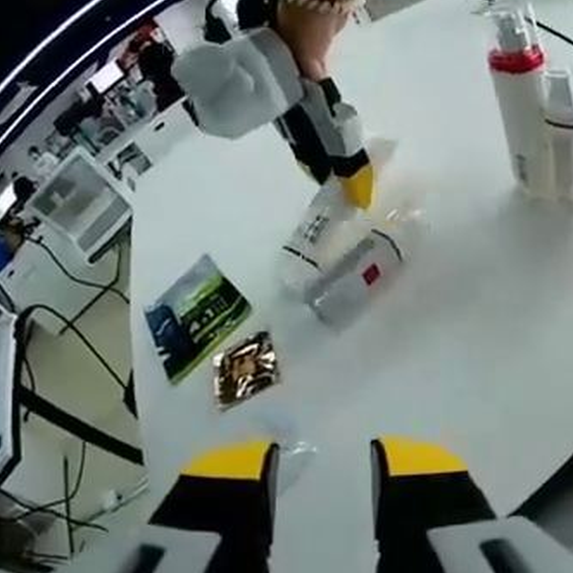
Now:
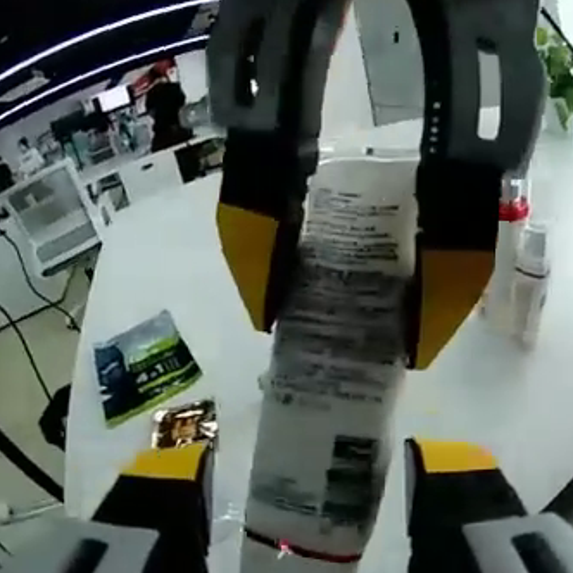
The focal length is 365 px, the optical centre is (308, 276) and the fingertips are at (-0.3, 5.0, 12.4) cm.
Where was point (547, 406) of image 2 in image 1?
out of view
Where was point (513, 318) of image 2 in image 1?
[554, 178]
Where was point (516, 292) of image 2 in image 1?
[553, 147]
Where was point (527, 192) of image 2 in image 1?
[537, 39]
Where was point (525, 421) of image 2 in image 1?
out of view
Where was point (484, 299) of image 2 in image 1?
[519, 162]
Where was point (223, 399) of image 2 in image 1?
[276, 325]
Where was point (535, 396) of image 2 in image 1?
out of view
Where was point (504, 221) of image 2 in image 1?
[519, 73]
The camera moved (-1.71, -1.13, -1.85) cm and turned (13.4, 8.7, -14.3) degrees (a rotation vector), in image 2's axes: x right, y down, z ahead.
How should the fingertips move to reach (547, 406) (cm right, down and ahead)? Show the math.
Match in image 1: out of view, so can't triangulate
Estimated depth: about 23.6 cm
Right of the camera: about 19.5 cm
Down from the camera: about 10.5 cm
Offset = (right, down, depth) - fingertips = (19.5, 10.5, 23.6) - (-0.3, 5.0, 12.4) = (19.8, 5.5, 11.2) cm
Between the fingers? no
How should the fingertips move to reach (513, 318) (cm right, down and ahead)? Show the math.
Match in image 1: (554, 178)
Lens distortion: too large to triangulate
Estimated depth: about 28.6 cm
Right of the camera: about 18.2 cm
Down from the camera: about 3.7 cm
Offset = (right, down, depth) - fingertips = (18.2, 3.7, 28.6) - (-0.3, 5.0, 12.4) = (18.5, -1.3, 16.2) cm
Between the fingers? no
